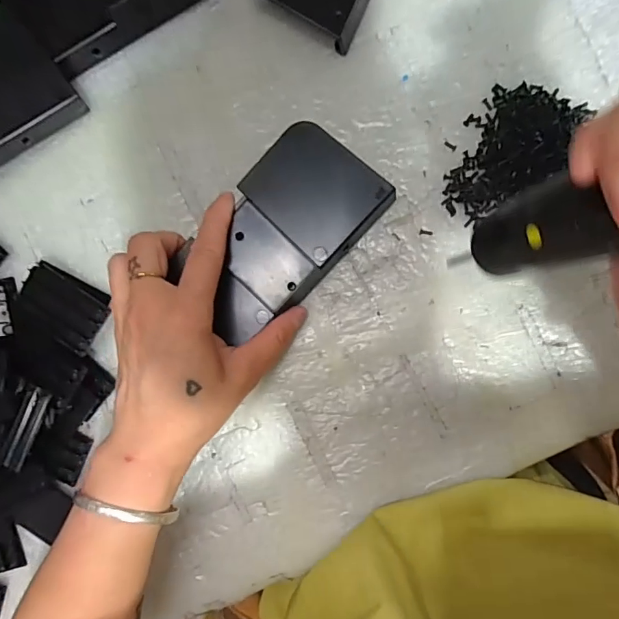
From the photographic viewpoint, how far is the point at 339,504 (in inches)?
11.37

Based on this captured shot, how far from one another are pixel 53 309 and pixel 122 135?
122 mm

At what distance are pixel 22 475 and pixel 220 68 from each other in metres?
0.293

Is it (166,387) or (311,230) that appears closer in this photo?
(166,387)

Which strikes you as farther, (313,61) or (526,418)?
(313,61)

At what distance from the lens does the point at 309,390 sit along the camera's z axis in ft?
0.986

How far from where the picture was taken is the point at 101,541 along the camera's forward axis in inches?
9.06

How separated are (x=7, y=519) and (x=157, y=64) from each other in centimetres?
31.9

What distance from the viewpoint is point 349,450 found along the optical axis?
0.960 feet

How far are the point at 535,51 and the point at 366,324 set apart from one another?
7.49 inches

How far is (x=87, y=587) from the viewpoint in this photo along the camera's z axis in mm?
226

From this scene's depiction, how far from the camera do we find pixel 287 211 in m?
0.294

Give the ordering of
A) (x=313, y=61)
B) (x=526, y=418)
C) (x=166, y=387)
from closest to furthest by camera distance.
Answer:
1. (x=166, y=387)
2. (x=526, y=418)
3. (x=313, y=61)

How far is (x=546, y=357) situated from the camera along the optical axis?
28.2cm

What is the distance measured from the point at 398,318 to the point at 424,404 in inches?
2.26

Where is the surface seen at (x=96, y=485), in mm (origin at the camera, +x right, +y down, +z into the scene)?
(-112, 95, 239)

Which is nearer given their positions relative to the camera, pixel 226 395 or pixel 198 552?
pixel 226 395

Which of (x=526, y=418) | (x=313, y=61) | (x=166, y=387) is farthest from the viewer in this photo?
(x=313, y=61)

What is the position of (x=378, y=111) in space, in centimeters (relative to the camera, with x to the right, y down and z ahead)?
(4.4, -12.0, 31.0)

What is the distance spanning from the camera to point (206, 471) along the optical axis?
0.303m

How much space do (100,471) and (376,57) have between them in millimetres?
295

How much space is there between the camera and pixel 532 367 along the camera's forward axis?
282 mm

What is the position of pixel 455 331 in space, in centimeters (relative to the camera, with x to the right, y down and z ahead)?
(9.3, 1.6, 29.0)
